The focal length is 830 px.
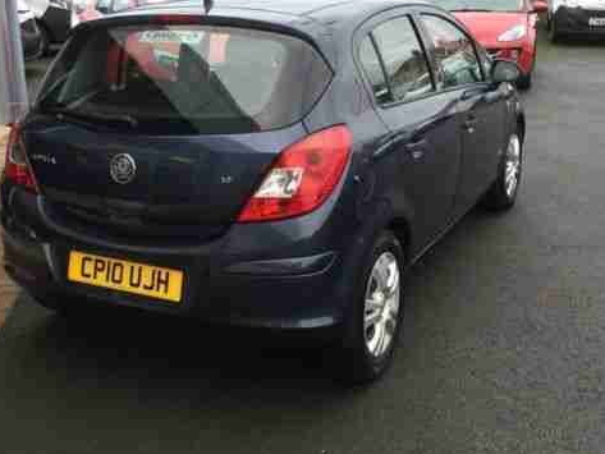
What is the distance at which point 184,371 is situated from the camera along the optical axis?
12.3ft

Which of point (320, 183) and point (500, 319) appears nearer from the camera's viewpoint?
point (320, 183)

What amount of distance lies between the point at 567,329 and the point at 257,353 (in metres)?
1.59

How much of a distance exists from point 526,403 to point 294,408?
97cm

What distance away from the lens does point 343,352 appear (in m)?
3.46

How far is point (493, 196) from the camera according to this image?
603 cm

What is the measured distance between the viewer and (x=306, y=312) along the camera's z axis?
3232 mm

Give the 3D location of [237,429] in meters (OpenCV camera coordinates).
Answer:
(-0.26, 0.80, 3.33)

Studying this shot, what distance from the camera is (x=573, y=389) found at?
12.1ft

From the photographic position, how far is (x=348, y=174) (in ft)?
10.8

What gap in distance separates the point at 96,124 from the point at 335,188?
3.39 ft

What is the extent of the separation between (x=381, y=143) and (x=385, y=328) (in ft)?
2.76

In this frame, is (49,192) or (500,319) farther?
(500,319)

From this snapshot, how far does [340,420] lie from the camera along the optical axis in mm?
3414

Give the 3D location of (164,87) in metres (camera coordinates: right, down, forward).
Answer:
(-0.57, -0.58, 3.39)

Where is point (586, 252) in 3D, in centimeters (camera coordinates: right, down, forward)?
(180, 16, 538)

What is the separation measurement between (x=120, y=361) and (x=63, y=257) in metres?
0.68

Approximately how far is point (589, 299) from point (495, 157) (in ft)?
4.11

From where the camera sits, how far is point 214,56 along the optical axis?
3.39 metres

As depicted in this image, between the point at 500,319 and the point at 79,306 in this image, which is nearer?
the point at 79,306

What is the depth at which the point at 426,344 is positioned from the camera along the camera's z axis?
409 centimetres
